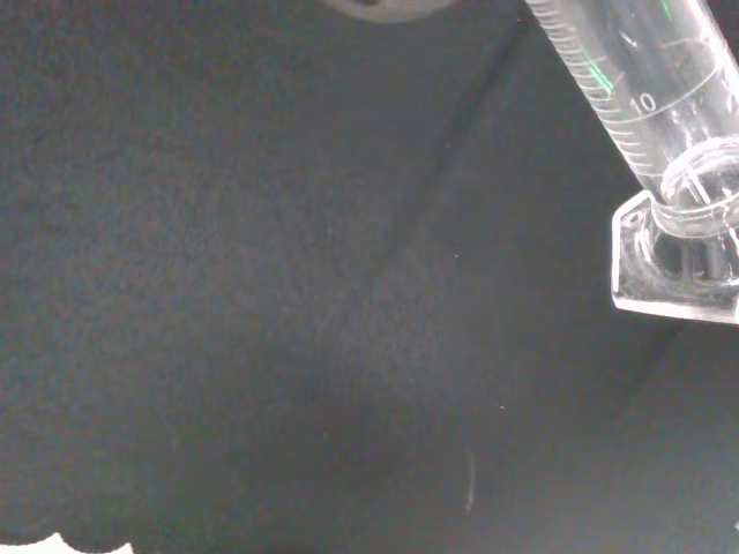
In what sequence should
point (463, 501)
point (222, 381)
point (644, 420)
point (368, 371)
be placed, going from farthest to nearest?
point (644, 420), point (463, 501), point (368, 371), point (222, 381)

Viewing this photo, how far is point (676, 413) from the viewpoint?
50.2 centimetres

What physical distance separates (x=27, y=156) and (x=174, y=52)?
2.68 inches

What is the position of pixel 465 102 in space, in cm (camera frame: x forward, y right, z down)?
(32.9, 4.3, -8.2)

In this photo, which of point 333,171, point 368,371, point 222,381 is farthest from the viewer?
point 368,371

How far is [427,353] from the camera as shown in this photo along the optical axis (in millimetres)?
388

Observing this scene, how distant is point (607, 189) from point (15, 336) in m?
0.299

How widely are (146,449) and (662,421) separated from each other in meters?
0.349

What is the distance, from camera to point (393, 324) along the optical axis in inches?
14.57

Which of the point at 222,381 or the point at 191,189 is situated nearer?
the point at 191,189

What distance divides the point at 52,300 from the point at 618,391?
0.347 metres

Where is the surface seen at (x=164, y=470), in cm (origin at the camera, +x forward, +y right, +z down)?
(35.4, -10.4, 9.6)

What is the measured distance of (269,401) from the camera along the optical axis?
36.1 cm

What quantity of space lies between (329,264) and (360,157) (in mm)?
54

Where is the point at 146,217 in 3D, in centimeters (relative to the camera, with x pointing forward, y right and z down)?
(29.5, -9.4, -2.5)

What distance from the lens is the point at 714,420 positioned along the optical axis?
1.715 ft

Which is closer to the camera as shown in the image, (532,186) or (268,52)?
(268,52)

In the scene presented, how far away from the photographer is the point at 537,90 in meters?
0.341

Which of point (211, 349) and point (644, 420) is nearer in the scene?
point (211, 349)

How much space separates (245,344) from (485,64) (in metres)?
0.173

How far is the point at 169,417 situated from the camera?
0.342 m

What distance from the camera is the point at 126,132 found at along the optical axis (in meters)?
0.278

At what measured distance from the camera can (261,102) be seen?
11.53 inches
